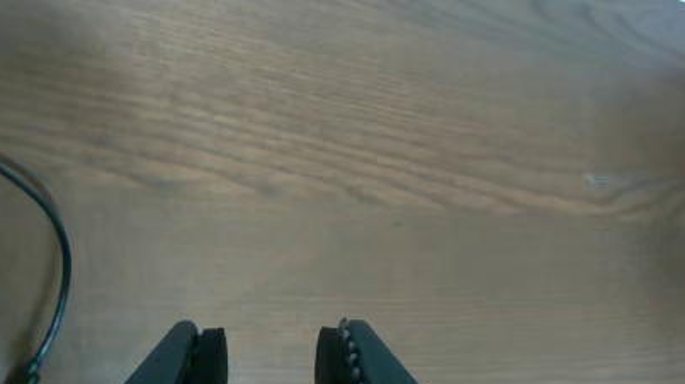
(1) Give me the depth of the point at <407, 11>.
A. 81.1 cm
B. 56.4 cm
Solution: B
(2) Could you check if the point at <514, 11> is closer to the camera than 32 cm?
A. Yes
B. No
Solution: B
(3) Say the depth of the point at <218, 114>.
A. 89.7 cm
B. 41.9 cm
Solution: B
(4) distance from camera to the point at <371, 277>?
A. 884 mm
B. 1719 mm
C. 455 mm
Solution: C
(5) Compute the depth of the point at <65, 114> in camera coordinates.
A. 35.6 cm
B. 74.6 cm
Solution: A
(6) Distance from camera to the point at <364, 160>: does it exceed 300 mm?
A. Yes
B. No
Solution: A
